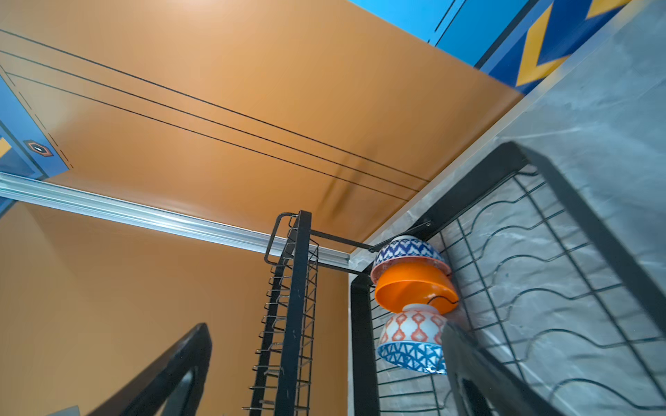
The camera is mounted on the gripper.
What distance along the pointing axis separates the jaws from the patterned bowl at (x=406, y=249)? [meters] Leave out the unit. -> 0.201
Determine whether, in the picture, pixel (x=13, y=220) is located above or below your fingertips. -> above
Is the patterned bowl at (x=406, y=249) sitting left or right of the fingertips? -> right
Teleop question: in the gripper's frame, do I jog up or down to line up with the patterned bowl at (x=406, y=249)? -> down
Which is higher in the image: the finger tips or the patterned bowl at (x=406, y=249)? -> the patterned bowl at (x=406, y=249)
